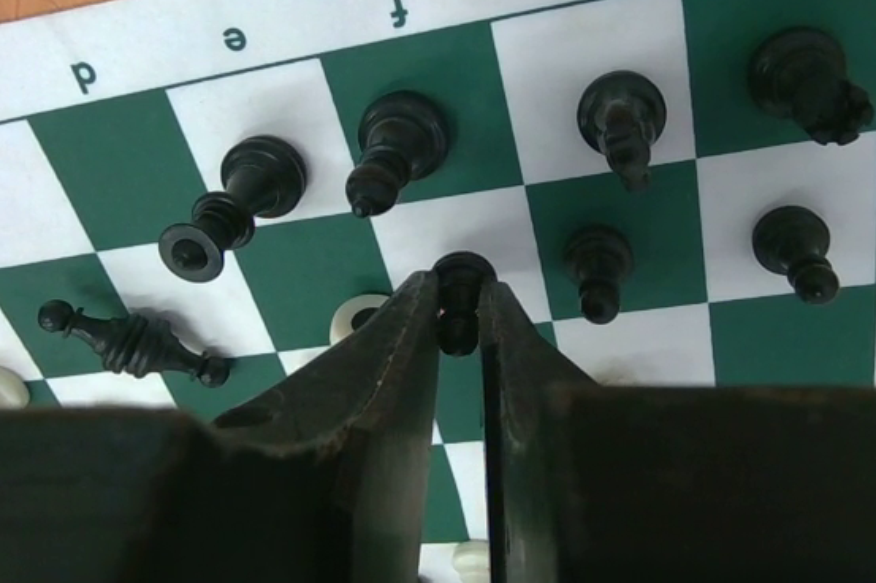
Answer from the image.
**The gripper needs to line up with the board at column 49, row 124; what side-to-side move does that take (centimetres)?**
left by 9.5 cm

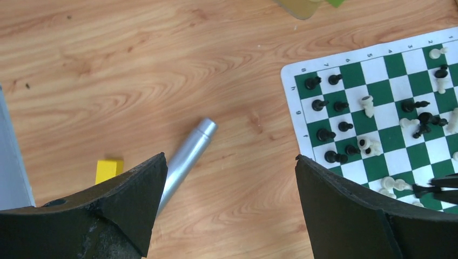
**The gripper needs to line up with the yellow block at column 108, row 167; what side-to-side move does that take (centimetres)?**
left by 15.9 cm

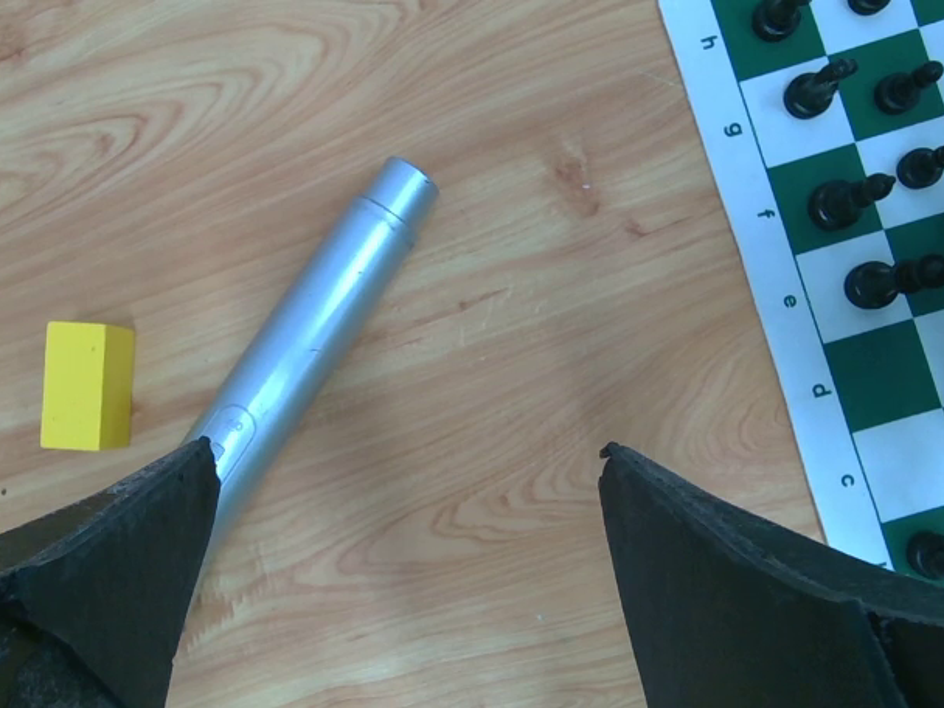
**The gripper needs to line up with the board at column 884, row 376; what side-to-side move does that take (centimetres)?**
right by 18.7 cm

